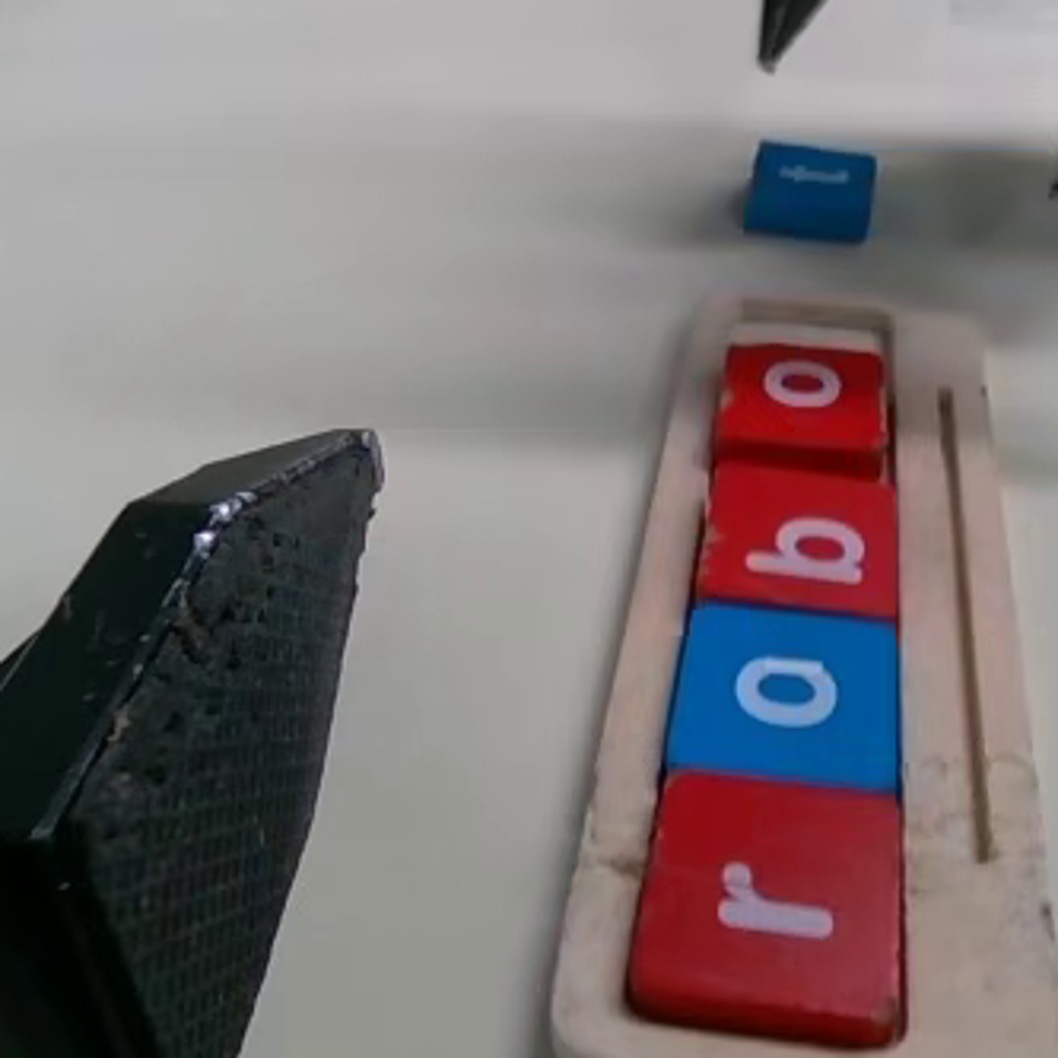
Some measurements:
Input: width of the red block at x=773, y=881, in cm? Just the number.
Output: 3.1
